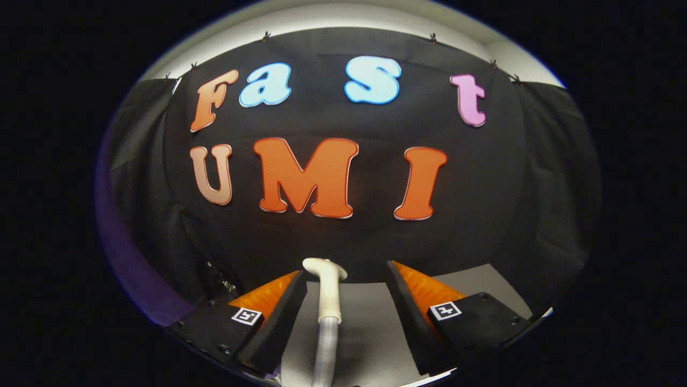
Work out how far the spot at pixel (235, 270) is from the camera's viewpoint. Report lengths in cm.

Approximately 75.6 centimetres.

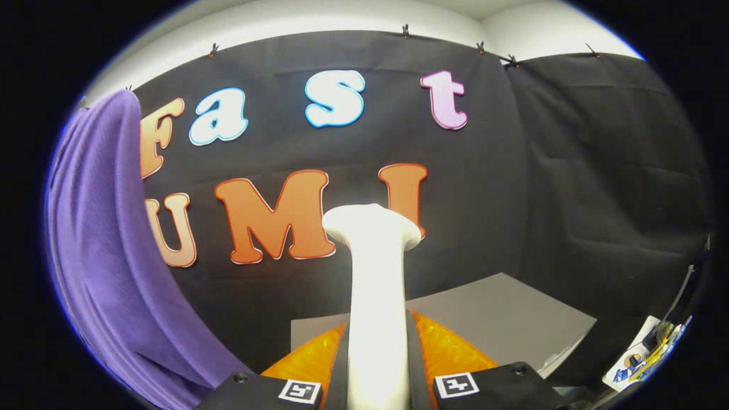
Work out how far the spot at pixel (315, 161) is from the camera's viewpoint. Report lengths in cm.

Approximately 67.4 centimetres.

